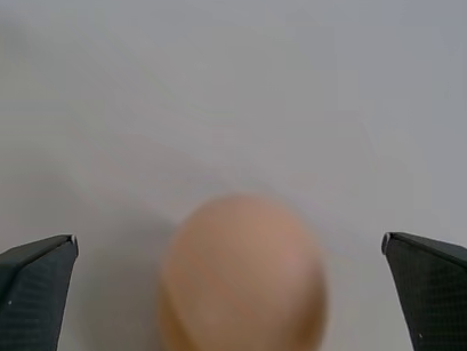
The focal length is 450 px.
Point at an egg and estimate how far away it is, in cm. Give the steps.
Position in the image: (243, 279)
Opposite edges: (160, 298), (325, 298)
Size in the image = 325 - 160 = 165 px
Real size: about 4.0 cm
Depth = focal length * real size / size in the image = 450 * 4.0 / 165 = 10.9 cm
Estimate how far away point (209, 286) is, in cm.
10.3
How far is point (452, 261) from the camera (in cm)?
7.7
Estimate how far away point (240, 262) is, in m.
0.10
